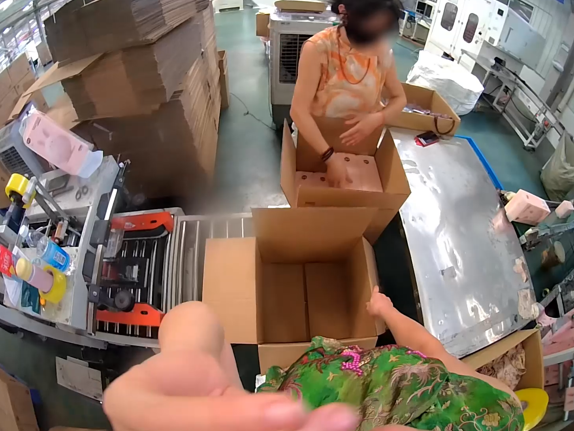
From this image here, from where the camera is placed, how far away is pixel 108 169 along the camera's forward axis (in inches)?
30.67

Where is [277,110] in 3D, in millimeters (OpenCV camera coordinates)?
(-86, -969, 2105)

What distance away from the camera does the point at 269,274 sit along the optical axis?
39.46 inches

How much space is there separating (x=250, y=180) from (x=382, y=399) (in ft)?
5.840

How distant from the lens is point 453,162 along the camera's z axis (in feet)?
3.529

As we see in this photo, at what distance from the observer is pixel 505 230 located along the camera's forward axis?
823mm

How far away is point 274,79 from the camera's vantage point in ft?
5.610

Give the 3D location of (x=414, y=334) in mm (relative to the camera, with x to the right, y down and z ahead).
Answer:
(280, 266, 440)

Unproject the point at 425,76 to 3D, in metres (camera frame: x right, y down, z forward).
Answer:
(1.876, -1.874, 2.507)

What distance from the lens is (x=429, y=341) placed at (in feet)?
1.280

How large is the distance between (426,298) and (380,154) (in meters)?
0.618

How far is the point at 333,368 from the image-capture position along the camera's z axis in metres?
0.273

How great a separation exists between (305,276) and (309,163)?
0.499 metres

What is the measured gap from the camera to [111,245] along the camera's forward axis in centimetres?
73.5

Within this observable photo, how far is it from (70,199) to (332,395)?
3.547 ft

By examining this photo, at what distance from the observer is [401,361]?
0.826 feet
